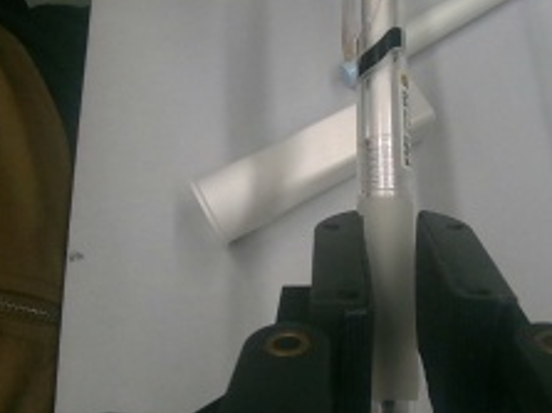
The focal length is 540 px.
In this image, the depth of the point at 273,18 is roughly 9.0 inches.
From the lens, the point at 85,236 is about 8.1 inches away.
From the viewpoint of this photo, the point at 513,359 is 2.6 inches away.
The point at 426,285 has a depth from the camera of 3.2 inches.
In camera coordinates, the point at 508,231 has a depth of 7.6 inches.
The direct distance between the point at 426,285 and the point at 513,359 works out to 0.8 inches.
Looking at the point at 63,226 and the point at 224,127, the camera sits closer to the point at 224,127.
